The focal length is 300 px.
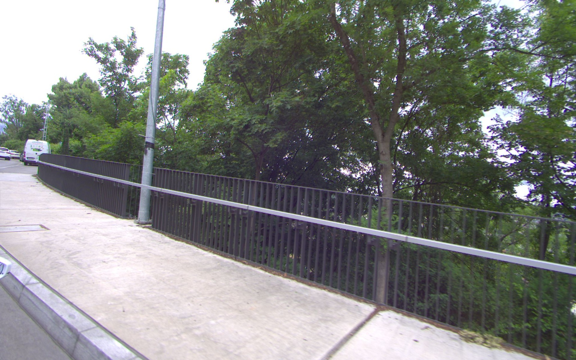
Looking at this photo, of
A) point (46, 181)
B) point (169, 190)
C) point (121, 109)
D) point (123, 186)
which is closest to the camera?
point (169, 190)

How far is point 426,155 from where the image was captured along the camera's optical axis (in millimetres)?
12437

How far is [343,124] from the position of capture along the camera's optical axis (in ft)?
25.7

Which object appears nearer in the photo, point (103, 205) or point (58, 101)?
point (103, 205)

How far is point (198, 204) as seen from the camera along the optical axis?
569 centimetres

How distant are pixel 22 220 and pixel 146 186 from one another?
2.33 metres

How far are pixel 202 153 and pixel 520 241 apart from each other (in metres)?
18.5

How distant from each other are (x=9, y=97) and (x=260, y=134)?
8425 cm

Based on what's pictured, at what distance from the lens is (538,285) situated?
5.78 meters

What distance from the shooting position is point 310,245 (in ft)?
42.8

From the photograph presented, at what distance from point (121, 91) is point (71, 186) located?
780cm

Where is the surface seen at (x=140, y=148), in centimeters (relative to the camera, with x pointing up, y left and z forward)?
(133, 519, 1030)

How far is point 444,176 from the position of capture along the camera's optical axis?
11129 mm

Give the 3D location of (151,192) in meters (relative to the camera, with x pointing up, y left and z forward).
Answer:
(-0.10, 2.97, 6.39)

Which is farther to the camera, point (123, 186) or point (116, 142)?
point (116, 142)

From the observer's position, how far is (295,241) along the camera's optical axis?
1260 centimetres

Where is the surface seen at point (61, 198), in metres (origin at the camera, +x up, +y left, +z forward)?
(-0.33, 7.32, 9.51)

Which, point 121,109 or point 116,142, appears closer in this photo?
point 116,142

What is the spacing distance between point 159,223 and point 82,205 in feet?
13.3

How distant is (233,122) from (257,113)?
113 cm

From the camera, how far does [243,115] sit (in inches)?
306

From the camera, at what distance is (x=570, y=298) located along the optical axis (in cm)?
507

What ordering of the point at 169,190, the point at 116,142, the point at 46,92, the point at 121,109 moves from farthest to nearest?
the point at 46,92 > the point at 121,109 > the point at 116,142 > the point at 169,190
